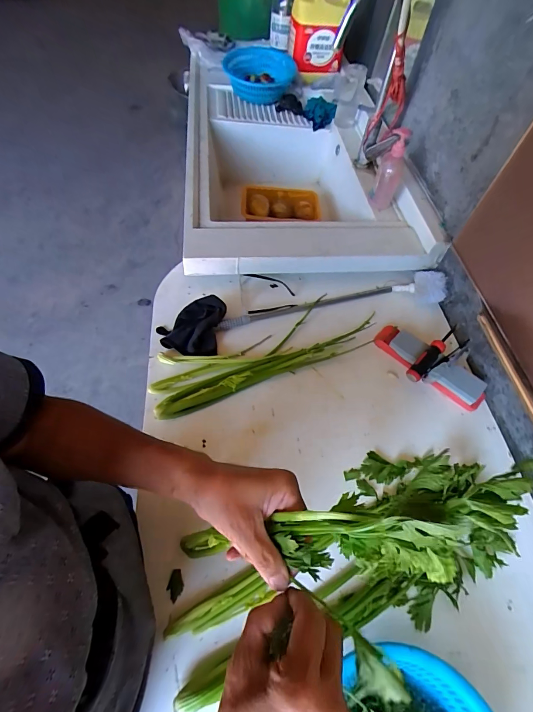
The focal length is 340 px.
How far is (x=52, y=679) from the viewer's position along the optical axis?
251 mm

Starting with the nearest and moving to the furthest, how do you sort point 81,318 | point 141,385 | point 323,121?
1. point 323,121
2. point 141,385
3. point 81,318

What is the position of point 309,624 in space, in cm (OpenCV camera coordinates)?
(3.2, 19.9, 25.4)

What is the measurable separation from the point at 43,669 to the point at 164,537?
29.7 centimetres

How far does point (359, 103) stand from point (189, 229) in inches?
30.56

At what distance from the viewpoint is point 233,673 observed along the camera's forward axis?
24.4 centimetres

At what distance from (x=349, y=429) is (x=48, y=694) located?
0.53m

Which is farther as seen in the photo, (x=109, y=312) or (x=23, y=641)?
(x=109, y=312)

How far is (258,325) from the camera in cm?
78.7

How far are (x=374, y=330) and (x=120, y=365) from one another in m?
1.30

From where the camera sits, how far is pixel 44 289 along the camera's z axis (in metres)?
1.85

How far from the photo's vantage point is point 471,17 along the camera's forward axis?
0.72 meters

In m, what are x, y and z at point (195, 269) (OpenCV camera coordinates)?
(-0.167, -0.202, 0.803)

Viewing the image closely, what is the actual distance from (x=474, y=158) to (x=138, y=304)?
156.3cm

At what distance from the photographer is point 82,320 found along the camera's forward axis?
5.825 feet

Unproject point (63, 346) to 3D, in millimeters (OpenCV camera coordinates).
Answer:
(-1026, -50, 1731)

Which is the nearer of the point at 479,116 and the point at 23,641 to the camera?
the point at 23,641

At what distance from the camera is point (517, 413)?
0.63m

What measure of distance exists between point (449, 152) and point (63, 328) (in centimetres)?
179.0

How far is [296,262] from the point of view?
803 mm

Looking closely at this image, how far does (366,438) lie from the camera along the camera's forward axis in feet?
2.12

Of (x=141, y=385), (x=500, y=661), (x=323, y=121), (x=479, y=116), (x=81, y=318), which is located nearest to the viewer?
(x=500, y=661)

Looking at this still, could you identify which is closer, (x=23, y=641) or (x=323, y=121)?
(x=23, y=641)
